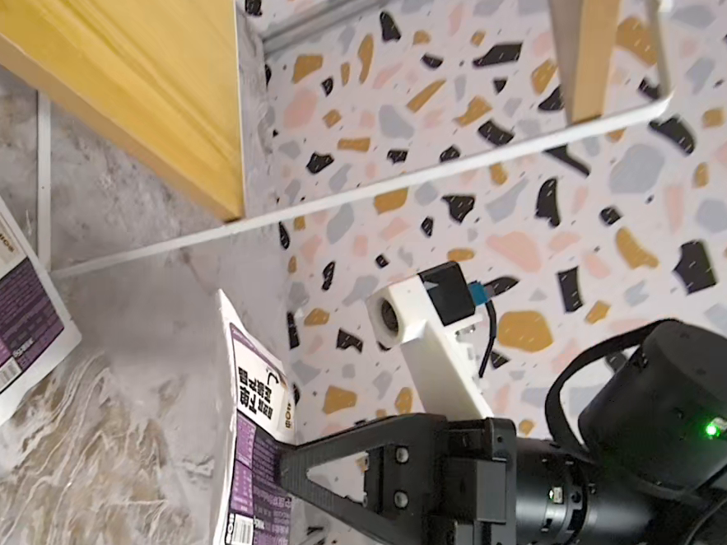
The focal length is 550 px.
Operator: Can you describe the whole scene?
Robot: A black robotic arm with a gripper reaches in from the lower right toward a white and purple printed packet, and another similar packet is partly visible at the left edge. The left side has a grey and brown marbled surface with a yellow wooden-looking object above it. The right side is covered by a pale terrazzo pattern with black, mustard, pink and grey chips.
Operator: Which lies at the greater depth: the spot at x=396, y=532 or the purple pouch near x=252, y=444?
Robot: Given the spot at x=396, y=532 and the purple pouch near x=252, y=444, the farther one from the lens is the spot at x=396, y=532.
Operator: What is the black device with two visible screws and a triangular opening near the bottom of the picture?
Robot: It is a robotic gripper.
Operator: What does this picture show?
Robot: A black robotic gripper is at a white and purple packet beside a grey marbled surface, with a colourful terrazzo-patterned surface behind it.
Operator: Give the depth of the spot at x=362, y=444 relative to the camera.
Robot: The distance from the camera to the spot at x=362, y=444 comes out to 28.4 cm.
